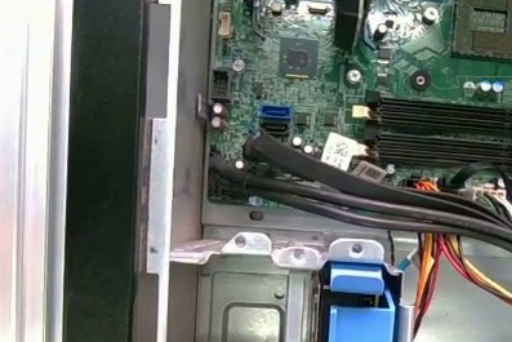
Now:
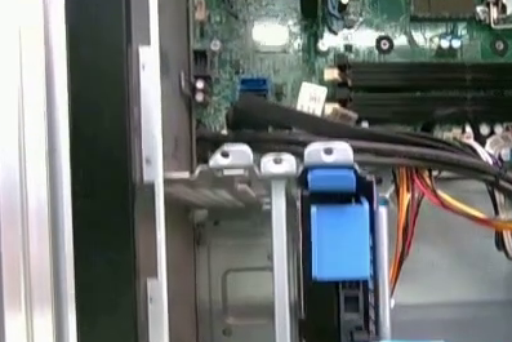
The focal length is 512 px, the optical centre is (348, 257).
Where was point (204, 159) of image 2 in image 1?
[216, 190]
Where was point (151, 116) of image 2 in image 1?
[160, 199]
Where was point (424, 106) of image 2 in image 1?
[456, 153]
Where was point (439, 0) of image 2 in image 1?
[483, 37]
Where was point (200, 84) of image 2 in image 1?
[218, 108]
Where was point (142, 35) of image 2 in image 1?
[157, 107]
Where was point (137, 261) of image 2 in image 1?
out of view
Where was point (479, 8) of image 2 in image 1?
out of view
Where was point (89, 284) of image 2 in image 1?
out of view
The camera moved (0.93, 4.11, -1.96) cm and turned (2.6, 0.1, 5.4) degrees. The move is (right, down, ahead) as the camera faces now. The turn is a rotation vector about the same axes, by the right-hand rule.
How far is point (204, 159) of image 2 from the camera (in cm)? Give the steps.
Match in image 1: (216, 190)
Lens distortion: small
With the camera's turn undone = (216, 190) rotated by (-2.6, -0.1, -5.4) degrees = (211, 226)
Disparity in y = 226 - 159 = 67 px
Pixels from centre = 226 - 257 = -31 px
Depth = (focal length * move down - pixels from centre * move ahead) / disparity = (512 * 4.11 - (-31) * (-1.96)) / 67 = (2104.32 - 60.76) / 67 = 2043.56 / 67 = 30.5 cm
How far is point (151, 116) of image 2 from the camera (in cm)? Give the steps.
Match in image 1: (160, 199)
Lens distortion: small
With the camera's turn undone = (160, 199) rotated by (-2.6, -0.1, -5.4) degrees = (156, 240)
Disparity in y = 240 - 116 = 124 px
Pixels from centre = 240 - 257 = -17 px
Depth = (focal length * move down - pixels from centre * move ahead) / disparity = (512 * 4.11 - (-17) * (-1.96)) / 124 = (2104.32 - 33.32) / 124 = 2071 / 124 = 16.7 cm
